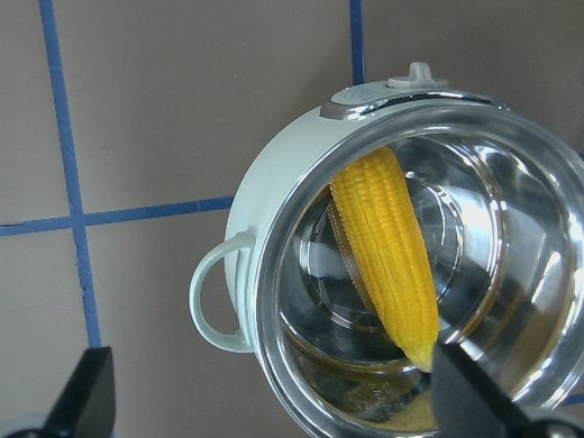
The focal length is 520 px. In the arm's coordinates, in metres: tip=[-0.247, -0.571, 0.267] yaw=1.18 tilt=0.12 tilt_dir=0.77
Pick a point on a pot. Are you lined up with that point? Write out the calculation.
Pot: at (495, 185)
Going straight down, the gripper lands at: (205, 189)
Error right in the picture ≈ 0.213 m
Error up in the picture ≈ 0.008 m
Picture right, in the arm's axes = (cos(yaw), sin(yaw)) = (cos(1.18), sin(1.18)) = (0.381, 0.925)
Picture up, in the arm's axes = (-sin(yaw), cos(yaw)) = (-0.925, 0.381)
Move = error right × picture right + error up × picture up = 0.213 × (0.381, 0.925) + 0.008 × (-0.925, 0.381) = (0.074, 0.200) m
Target = tip + move = (-0.247, -0.571) + (0.074, 0.200) = (-0.173, -0.371) m
Length of the move = √(0.074² + 0.200²) = 0.213 m
Lined up (within 0.02 m)? 0.213 ≥ 0.02, so no
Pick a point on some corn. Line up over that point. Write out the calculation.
Corn: at (371, 195)
Going straight down, the gripper lands at: (205, 189)
Error right in the picture ≈ 0.104 m
Error up in the picture ≈ 0.010 m
Picture right, in the arm's axes = (cos(yaw), sin(yaw)) = (cos(1.18), sin(1.18)) = (0.381, 0.925)
Picture up, in the arm's axes = (-sin(yaw), cos(yaw)) = (-0.925, 0.381)
Move = error right × picture right + error up × picture up = 0.104 × (0.381, 0.925) + 0.010 × (-0.925, 0.381) = (0.030, 0.100) m
Target = tip + move = (-0.247, -0.571) + (0.030, 0.100) = (-0.217, -0.471) m
Length of the move = √(0.030² + 0.100²) = 0.104 m
Already lined up (within 0.02 m)? 0.104 ≥ 0.02, so no
